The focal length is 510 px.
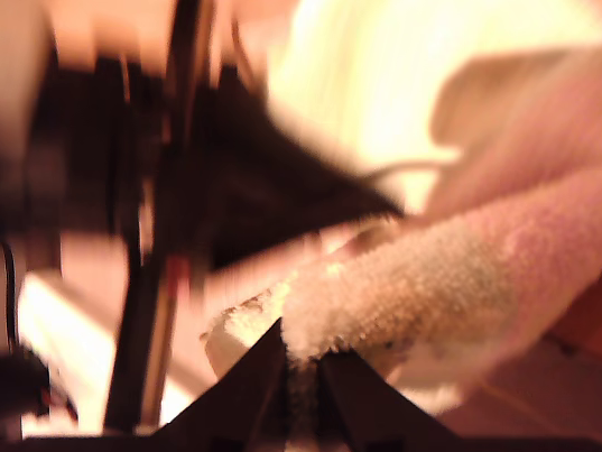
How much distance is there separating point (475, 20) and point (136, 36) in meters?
0.21

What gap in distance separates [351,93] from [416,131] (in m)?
0.04

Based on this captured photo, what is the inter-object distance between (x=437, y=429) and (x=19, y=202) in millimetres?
137

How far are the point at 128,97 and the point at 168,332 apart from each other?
7.9cm

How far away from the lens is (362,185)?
19.9 centimetres

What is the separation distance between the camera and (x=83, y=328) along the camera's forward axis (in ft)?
1.30

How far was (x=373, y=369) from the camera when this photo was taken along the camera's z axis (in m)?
0.10

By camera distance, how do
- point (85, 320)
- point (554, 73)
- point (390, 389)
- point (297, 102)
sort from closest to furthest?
1. point (390, 389)
2. point (554, 73)
3. point (297, 102)
4. point (85, 320)

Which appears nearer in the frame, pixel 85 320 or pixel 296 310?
pixel 296 310

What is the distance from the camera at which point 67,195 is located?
0.507ft

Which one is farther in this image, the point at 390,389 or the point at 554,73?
the point at 554,73

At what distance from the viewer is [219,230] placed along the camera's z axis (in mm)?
162

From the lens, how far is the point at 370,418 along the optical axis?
0.08 metres

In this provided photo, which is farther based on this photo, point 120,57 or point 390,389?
point 120,57

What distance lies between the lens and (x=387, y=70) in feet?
0.67

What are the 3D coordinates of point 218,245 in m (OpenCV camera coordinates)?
(-0.027, 0.006, 0.163)

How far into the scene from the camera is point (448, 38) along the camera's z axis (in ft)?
0.61

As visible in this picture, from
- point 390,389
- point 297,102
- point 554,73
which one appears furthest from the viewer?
point 297,102

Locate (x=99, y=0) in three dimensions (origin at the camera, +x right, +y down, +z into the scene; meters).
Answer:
(-0.132, -0.148, 0.333)

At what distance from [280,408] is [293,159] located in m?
0.10

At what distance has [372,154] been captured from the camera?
0.21 meters

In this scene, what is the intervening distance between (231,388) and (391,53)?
15.5 centimetres

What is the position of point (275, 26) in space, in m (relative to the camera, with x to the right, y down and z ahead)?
(-0.012, -0.094, 0.239)
